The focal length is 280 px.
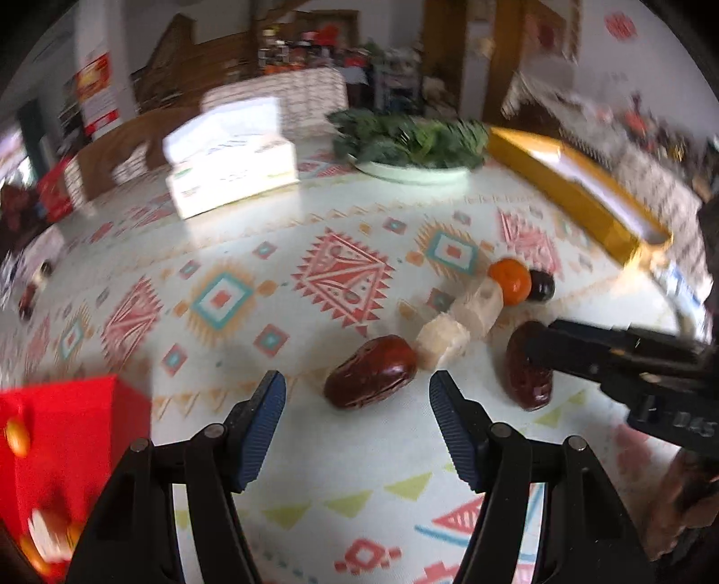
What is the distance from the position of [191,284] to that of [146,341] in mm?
59

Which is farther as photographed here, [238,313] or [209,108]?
[209,108]

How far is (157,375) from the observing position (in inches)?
5.57

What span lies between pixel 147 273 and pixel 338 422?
0.718 ft

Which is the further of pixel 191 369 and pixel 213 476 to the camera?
pixel 191 369

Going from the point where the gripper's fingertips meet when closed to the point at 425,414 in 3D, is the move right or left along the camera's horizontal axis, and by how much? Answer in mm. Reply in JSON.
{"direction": "right", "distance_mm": 35}

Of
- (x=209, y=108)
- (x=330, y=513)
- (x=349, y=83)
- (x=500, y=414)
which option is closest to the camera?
(x=330, y=513)

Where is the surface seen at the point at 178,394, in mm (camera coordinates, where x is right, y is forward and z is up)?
(-109, 135, -55)

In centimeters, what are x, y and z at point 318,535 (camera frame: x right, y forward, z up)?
(-1.8, 9.3, -10.7)

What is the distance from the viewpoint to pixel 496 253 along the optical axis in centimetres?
21.3

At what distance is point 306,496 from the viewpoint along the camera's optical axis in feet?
0.346

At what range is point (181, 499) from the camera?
0.096 meters

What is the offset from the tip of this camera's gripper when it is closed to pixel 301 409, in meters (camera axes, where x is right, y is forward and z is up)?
(-0.029, 0.004, -0.021)

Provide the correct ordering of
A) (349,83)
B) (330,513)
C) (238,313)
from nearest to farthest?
(330,513), (238,313), (349,83)

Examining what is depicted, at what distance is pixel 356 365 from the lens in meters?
0.125

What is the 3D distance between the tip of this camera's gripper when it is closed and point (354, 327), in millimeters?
42

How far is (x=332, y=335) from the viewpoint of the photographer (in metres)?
0.164

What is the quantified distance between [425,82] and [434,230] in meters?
3.810

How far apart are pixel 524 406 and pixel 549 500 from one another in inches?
3.18

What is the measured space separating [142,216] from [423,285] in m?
0.365

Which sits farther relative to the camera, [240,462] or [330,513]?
[330,513]

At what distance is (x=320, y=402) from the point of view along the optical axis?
13.7 centimetres

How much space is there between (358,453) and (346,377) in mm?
40

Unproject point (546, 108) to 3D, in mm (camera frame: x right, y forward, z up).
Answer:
(1043, 967, 1079)

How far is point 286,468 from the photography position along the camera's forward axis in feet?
0.375

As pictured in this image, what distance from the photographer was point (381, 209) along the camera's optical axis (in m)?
0.251

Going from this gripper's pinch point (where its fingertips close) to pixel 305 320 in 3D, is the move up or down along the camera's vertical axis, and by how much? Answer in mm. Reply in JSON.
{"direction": "up", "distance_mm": 24}
